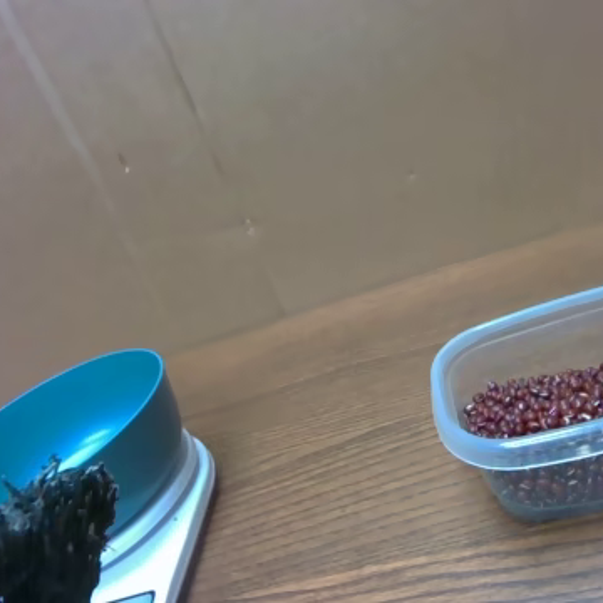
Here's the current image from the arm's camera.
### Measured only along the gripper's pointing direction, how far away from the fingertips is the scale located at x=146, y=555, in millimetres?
The scale located at x=146, y=555 is 170 millimetres ahead.

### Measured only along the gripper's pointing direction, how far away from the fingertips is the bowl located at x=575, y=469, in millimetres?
The bowl located at x=575, y=469 is 131 millimetres ahead.

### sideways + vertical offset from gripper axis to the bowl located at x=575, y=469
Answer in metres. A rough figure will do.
It's 0.09 metres right and 0.11 metres down in the gripper's frame.

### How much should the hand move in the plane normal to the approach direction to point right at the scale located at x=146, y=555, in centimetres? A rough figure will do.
Move 15 centimetres left and 22 centimetres down.

